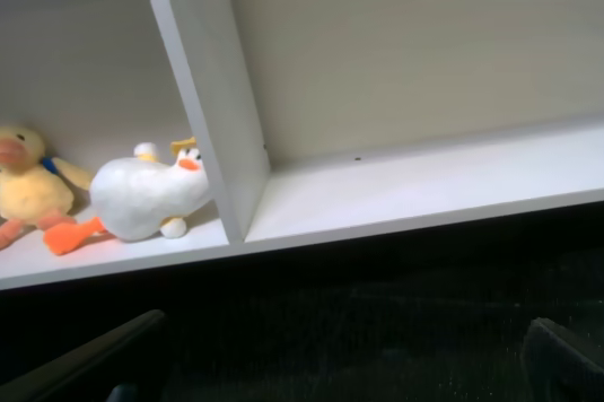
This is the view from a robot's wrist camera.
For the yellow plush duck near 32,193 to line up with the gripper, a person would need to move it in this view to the right.
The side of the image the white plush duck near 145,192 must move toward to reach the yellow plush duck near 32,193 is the left.
